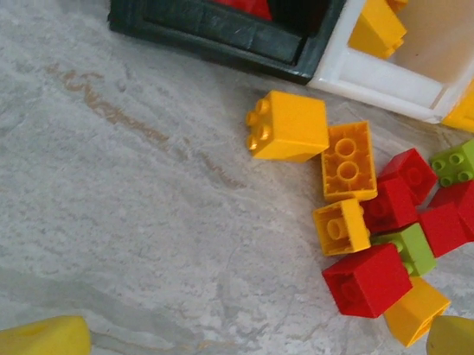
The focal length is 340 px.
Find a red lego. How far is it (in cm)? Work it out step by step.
Position in the image: (368, 280)
Edge pixels: (334, 299), (404, 267)
Apparent span = √((404 − 334)² + (299 − 267)²) = 77 px
Real span ≈ 4.8 cm
Distance from the camera = focal length × real span ÷ apparent span = 340 × 4.8 ÷ 77 = 21.2 cm
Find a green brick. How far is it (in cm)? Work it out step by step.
Position in the image: (461, 163)
Edge pixels: (452, 147), (466, 180)
Apparent span = √((466 − 452)² + (180 − 147)²) = 36 px
Real span ≈ 2.9 cm
Distance from the camera = focal length × real span ÷ apparent span = 340 × 2.9 ÷ 36 = 27.4 cm
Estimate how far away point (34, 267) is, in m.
0.159
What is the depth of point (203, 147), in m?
0.208
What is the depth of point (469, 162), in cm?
26.6
